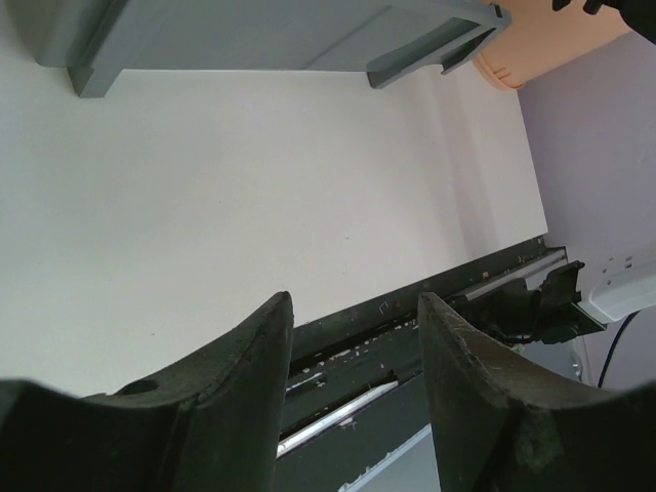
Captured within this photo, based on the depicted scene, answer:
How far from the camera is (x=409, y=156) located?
1.817 feet

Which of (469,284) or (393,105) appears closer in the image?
(393,105)

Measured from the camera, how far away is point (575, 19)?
0.593 meters

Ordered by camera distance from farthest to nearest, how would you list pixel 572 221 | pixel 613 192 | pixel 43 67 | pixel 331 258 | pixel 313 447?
pixel 572 221 → pixel 613 192 → pixel 331 258 → pixel 313 447 → pixel 43 67

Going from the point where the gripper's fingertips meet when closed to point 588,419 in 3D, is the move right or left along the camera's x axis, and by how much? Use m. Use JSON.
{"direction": "right", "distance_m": 0.017}

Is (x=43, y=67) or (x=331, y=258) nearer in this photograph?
(x=43, y=67)

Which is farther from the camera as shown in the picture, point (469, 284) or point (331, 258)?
point (469, 284)

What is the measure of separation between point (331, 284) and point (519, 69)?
1.683 ft

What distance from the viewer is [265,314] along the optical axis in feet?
0.390

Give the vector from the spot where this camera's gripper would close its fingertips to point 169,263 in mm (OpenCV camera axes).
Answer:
(-128, -5, 193)

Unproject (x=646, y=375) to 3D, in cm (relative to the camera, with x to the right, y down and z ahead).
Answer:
(58.1, 23.7, 75.6)

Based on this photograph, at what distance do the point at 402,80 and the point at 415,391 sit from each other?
0.387 metres

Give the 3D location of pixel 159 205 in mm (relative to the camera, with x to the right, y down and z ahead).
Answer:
(-127, -31, 343)

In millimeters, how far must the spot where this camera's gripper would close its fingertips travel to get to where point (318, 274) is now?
285

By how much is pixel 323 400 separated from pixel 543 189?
0.647 meters

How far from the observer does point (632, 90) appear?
2.269 feet

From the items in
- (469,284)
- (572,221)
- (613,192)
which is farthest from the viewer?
(572,221)

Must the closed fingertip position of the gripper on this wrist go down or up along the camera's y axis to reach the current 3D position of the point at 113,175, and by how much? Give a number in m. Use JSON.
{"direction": "up", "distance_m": 0.068}

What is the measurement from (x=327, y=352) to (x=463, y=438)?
1.161ft

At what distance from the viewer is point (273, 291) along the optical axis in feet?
1.304

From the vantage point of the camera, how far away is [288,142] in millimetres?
431

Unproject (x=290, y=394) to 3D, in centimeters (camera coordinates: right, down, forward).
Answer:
(-3.2, 13.1, 39.0)

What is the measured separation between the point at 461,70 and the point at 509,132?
0.157 meters

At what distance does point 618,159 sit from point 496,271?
314mm

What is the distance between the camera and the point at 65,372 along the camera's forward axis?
28.9cm

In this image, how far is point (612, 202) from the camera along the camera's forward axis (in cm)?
74.6

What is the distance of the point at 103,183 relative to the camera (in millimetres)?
320
